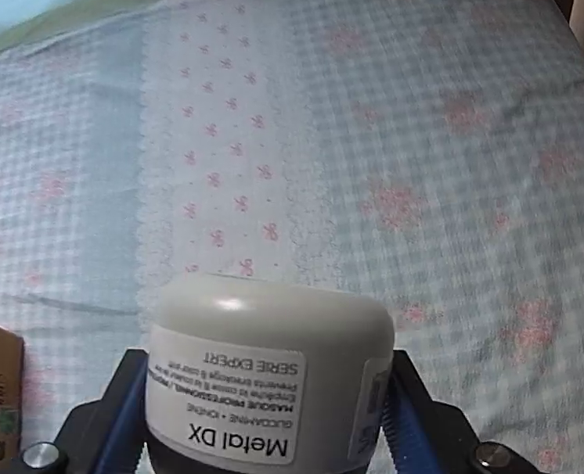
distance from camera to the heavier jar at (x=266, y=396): 80 millimetres
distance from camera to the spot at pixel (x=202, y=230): 421 millimetres
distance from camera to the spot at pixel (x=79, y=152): 486 millimetres
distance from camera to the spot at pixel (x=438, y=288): 366 millimetres
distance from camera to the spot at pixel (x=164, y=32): 541 millimetres
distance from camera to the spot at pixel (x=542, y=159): 397 millimetres
